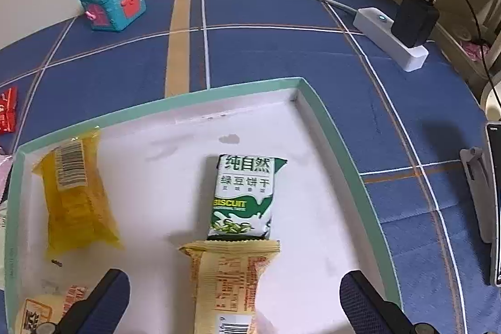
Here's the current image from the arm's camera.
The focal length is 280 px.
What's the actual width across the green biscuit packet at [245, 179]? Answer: Roughly 3.9 cm.
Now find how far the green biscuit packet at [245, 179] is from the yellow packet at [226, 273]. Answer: Roughly 7.0 cm.
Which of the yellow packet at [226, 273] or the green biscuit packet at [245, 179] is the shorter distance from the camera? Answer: The yellow packet.
